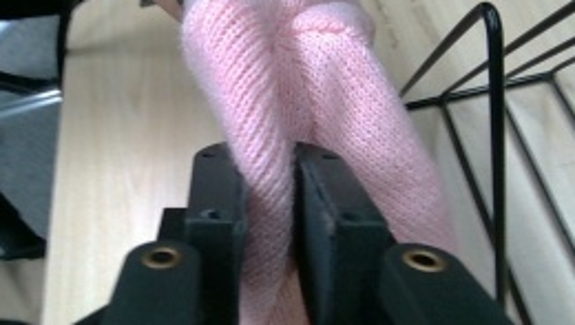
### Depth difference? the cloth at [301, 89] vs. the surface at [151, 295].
74 millimetres

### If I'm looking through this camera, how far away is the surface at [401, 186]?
135 millimetres

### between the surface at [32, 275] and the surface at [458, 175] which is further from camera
the surface at [32, 275]

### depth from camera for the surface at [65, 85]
375 millimetres

